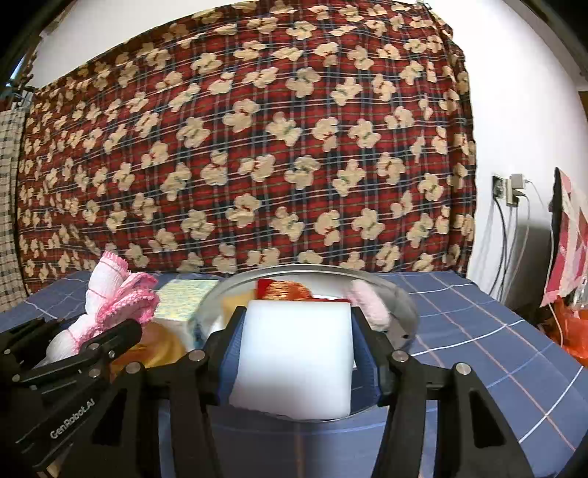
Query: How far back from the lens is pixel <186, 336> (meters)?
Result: 0.237 meters
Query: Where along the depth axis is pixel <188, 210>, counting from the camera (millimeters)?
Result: 453 millimeters
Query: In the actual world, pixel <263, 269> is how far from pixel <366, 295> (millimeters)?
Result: 179 millimeters
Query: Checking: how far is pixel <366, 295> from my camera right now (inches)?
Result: 10.5 inches
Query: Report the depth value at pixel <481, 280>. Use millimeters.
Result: 567 millimeters
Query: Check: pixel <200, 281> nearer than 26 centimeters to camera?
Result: Nope
